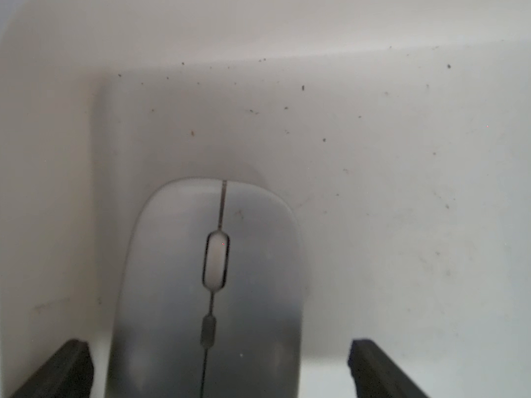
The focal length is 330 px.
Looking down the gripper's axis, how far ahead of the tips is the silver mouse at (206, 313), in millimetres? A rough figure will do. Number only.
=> 7
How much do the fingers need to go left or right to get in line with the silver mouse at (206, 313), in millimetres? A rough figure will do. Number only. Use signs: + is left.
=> 5
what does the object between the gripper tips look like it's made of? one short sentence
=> It looks like smooth plastic with a silvery finish.
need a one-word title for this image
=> Mouse
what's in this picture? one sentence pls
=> A silver-grey computer mouse with a scroll wheel sits in a white, speckled bin or tray, with two dark gripper tips at the bottom edge.
